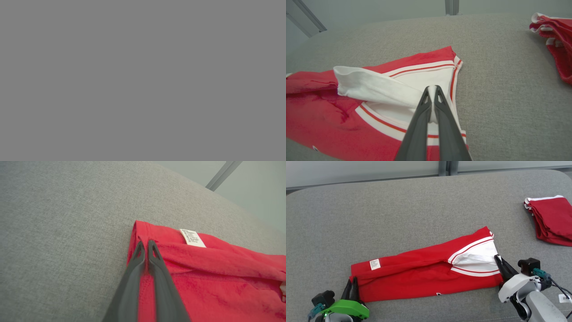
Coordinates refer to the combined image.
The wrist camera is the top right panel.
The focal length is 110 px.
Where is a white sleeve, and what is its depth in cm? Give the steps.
Position in the image: (375, 89)
Edge pixels: (373, 102), (379, 73)
Span in pixels = √((379 − 373)² + (102 − 73)²) = 30 px
True span ≈ 3.8 cm
Distance = focal length × true span ÷ span in pixels = 110 × 3.8 ÷ 30 = 13.9 cm
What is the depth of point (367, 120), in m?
0.146
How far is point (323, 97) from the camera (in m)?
0.172
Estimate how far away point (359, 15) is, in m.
0.678
